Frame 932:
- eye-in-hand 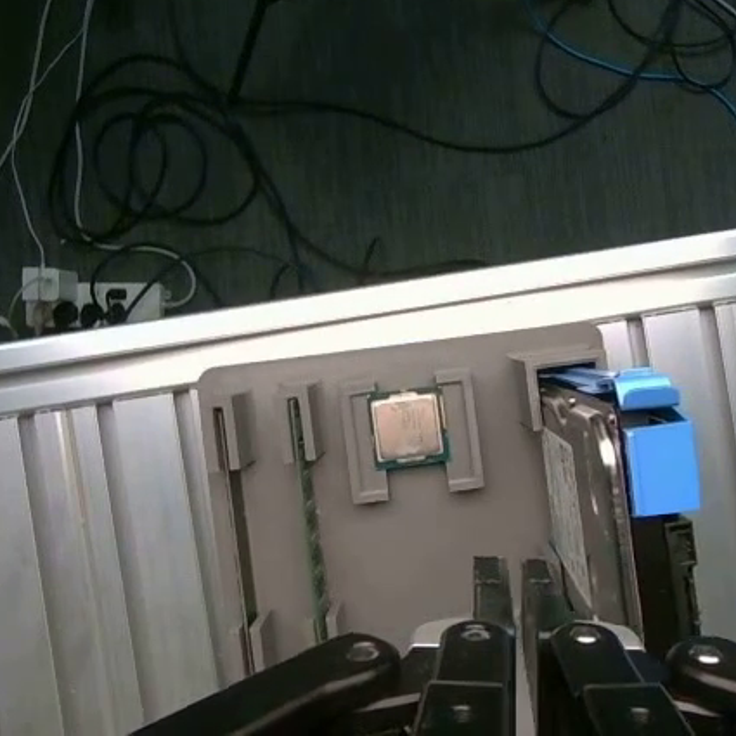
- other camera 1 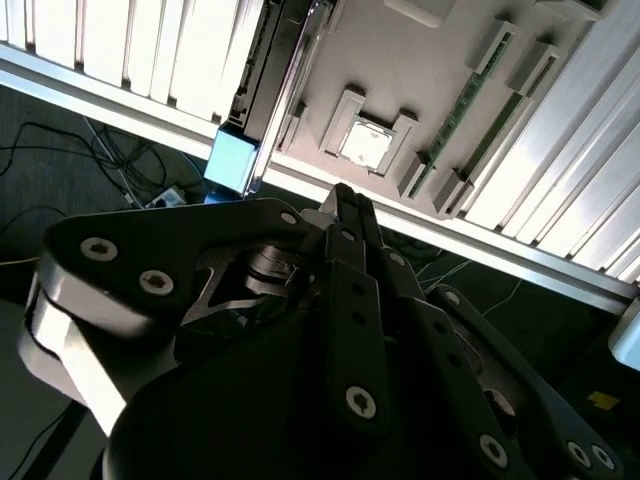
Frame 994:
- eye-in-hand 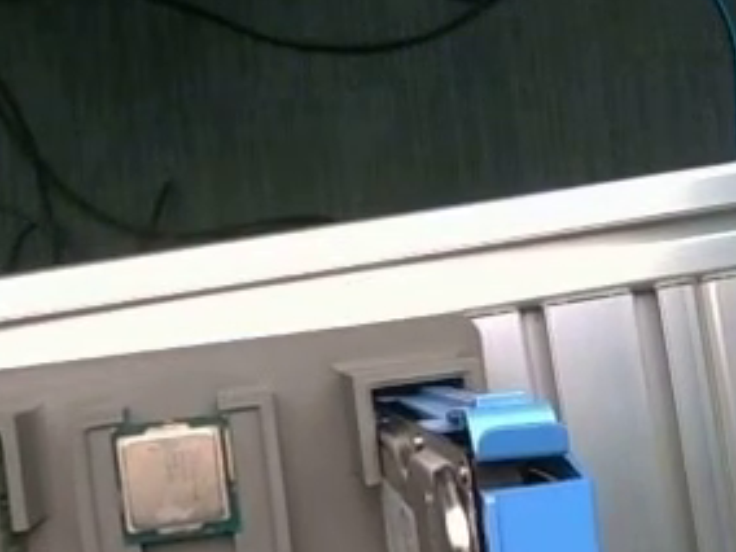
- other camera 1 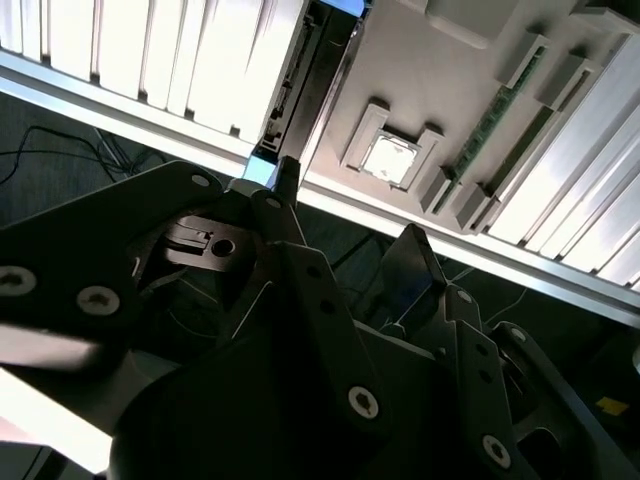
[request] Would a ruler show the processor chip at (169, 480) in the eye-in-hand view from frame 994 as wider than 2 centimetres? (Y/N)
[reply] Y
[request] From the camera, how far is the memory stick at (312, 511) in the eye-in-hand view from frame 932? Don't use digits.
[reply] thirty-three centimetres
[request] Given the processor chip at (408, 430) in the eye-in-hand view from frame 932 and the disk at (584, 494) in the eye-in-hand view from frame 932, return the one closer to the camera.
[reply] the disk
